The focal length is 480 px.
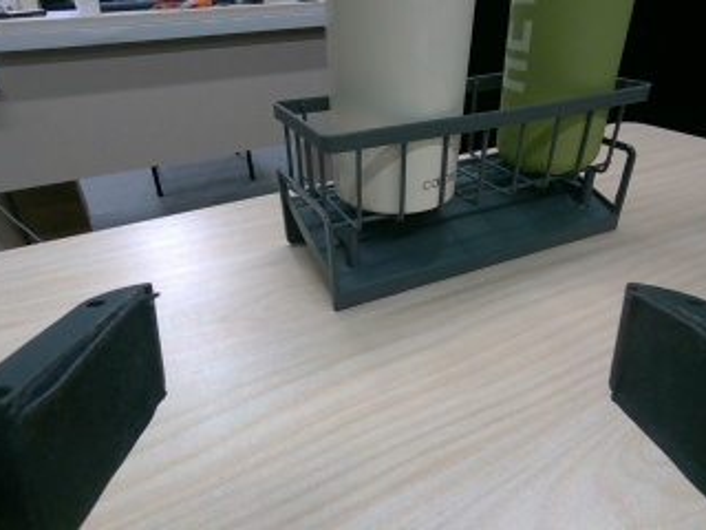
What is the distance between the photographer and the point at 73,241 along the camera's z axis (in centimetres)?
37.7

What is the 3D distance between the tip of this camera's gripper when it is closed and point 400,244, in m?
0.203

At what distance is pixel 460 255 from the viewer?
313 millimetres

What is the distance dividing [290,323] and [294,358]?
0.031 metres

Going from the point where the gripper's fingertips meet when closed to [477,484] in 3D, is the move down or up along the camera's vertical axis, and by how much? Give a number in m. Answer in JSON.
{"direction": "down", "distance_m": 0.078}

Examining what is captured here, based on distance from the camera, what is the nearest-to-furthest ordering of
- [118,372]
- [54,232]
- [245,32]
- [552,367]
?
[118,372]
[552,367]
[245,32]
[54,232]

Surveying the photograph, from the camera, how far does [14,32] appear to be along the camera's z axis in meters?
1.165

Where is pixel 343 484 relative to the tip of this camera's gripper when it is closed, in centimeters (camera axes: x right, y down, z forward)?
(-1.2, 7.9, 7.5)

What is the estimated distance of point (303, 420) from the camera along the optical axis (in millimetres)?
216

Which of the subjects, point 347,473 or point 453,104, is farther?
point 453,104

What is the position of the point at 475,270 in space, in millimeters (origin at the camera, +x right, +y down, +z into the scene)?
(82, 4, 322)

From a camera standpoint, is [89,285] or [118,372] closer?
[118,372]

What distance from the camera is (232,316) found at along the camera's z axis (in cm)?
28.5

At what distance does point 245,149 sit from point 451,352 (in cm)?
145.6

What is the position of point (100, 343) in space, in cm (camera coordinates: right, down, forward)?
(-3.7, 1.2, 7.0)

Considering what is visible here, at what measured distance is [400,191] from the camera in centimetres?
27.6

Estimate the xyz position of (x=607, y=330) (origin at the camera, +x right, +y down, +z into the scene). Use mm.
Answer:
(142, 36, 266)

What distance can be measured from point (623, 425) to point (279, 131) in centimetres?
153.3

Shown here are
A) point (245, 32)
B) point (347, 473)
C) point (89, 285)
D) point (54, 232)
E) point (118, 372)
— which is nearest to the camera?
point (118, 372)

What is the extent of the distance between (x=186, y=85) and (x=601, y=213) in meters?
1.347

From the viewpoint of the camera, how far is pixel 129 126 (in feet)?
4.587

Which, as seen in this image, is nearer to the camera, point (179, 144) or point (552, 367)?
point (552, 367)

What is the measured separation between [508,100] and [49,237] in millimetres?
1872

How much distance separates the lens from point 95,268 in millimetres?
340

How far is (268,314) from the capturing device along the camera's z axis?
11.24 inches

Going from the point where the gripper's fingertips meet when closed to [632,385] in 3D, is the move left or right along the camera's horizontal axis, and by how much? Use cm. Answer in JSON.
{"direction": "right", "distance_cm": 4.6}

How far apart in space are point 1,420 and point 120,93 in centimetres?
152.0
